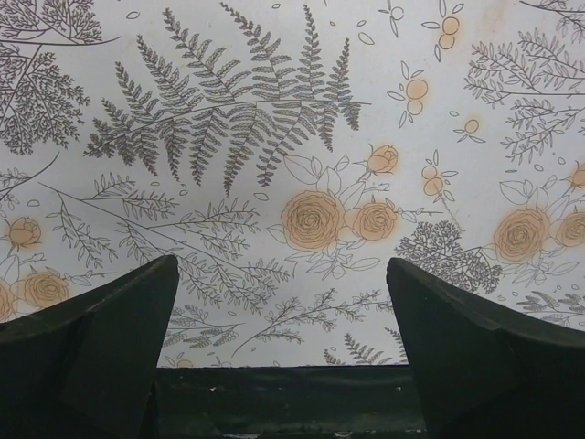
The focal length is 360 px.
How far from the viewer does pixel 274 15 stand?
187 millimetres

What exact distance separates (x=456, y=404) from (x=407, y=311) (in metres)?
0.039

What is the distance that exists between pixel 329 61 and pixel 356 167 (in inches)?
2.45

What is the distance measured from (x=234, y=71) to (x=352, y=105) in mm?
69

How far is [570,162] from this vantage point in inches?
9.08

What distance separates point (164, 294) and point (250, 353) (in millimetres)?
141

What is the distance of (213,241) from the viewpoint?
22.5cm

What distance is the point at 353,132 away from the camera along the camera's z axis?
0.692 ft

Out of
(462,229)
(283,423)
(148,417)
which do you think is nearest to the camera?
(462,229)

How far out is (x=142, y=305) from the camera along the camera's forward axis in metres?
0.114

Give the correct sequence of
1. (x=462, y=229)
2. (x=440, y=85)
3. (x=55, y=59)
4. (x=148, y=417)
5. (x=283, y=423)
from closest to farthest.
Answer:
(x=55, y=59), (x=440, y=85), (x=462, y=229), (x=148, y=417), (x=283, y=423)

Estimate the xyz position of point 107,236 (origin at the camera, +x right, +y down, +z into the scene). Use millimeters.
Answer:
(-109, 8, 218)

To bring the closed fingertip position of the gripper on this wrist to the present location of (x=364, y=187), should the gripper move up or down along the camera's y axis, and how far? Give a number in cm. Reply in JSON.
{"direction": "up", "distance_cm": 4.0}

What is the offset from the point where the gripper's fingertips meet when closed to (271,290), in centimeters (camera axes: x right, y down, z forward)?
(-0.8, 2.7, 9.1)

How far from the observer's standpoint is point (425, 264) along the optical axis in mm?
245

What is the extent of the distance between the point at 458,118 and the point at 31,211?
0.259m

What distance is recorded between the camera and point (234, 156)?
0.686 feet

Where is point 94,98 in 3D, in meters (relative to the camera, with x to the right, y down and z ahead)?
(-0.103, -0.067, 0.192)

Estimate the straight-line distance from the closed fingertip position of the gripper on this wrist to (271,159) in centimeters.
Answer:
8.3

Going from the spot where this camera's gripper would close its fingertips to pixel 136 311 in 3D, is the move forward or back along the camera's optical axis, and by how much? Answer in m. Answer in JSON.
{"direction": "back", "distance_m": 0.039}

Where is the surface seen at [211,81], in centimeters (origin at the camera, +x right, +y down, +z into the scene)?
(-4.0, -7.7, 19.5)

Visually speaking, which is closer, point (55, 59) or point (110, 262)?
point (55, 59)

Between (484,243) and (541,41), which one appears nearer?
(541,41)

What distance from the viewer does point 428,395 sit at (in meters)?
0.107

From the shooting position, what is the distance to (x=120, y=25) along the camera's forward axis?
18.1 centimetres

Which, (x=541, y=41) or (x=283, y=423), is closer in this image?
(x=541, y=41)

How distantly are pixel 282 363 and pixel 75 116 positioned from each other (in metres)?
0.208
